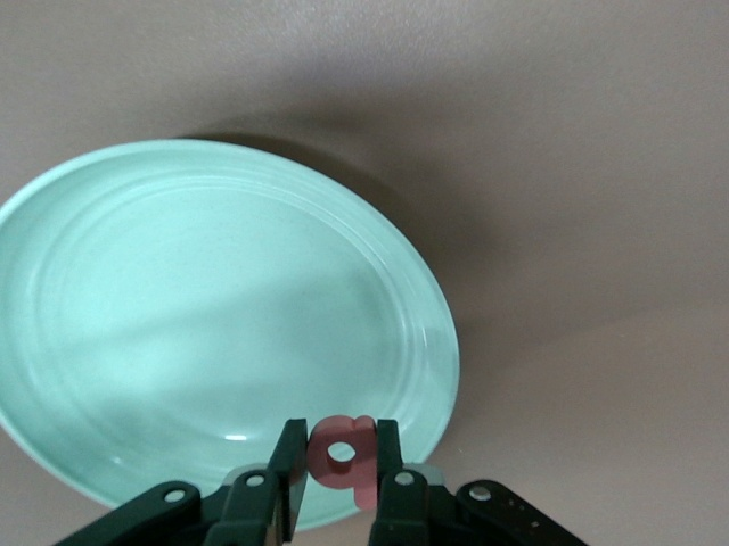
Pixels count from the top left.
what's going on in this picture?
a black gripper is holding a small pinkish-red piece with a hole in it over a mint green plate on a plain greyish-beige surface.
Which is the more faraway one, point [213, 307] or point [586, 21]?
I'd go with point [213, 307].
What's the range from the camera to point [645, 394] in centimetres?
I'd estimate 22.3 cm.
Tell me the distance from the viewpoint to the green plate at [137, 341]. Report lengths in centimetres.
19.5 cm or so.
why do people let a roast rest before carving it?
resting helps the meat hold on to its juices when it's cut.
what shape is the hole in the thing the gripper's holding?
round, or slightly oval
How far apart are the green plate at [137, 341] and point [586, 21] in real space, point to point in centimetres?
roughly 21.7 cm
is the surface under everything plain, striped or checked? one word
plain
